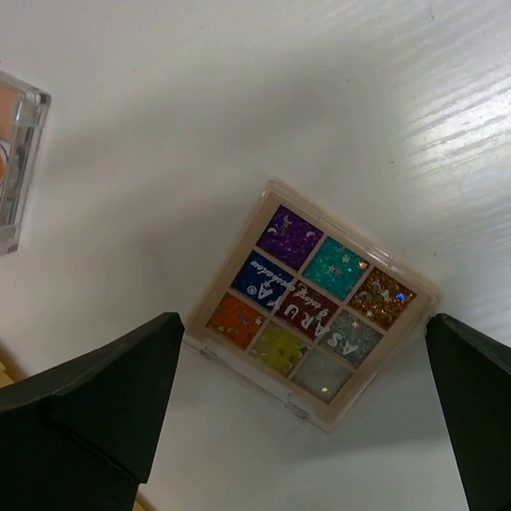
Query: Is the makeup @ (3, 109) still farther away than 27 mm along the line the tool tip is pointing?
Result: yes
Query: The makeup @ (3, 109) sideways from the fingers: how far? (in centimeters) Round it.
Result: left by 11 cm
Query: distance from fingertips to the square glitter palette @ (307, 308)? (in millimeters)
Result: 6 mm
